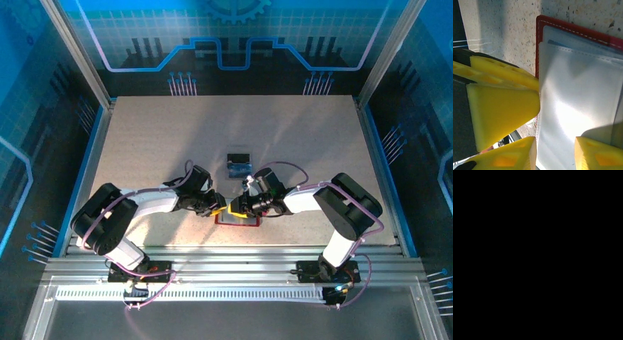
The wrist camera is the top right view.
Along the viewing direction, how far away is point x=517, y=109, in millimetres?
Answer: 86 mm
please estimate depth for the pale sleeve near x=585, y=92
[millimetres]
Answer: 79 mm
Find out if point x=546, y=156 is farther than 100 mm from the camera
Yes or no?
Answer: yes
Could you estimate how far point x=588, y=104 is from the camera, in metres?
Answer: 0.08 m
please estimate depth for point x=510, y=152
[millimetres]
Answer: 72 mm
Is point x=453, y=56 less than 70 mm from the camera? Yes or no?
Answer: no
